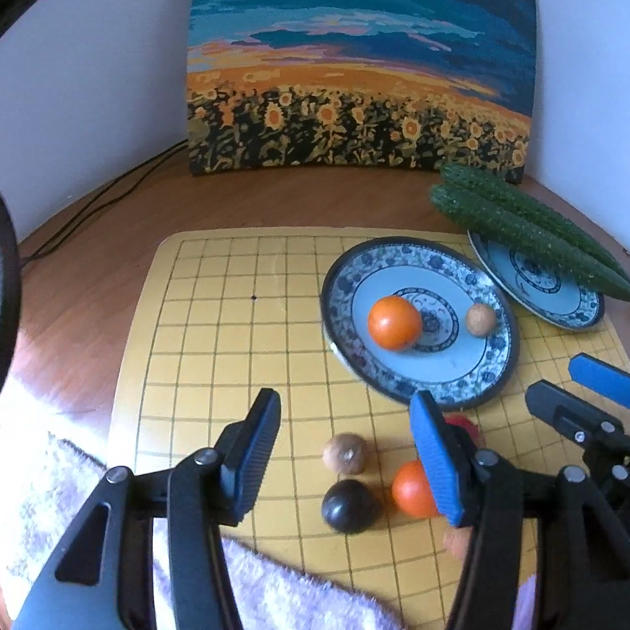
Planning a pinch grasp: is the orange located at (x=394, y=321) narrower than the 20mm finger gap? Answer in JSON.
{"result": false}
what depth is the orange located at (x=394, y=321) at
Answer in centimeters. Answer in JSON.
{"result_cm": 18}
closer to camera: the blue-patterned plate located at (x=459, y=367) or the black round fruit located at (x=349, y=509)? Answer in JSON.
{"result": "black round fruit"}
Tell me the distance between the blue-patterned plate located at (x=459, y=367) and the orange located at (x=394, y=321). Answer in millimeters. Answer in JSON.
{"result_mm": 60}
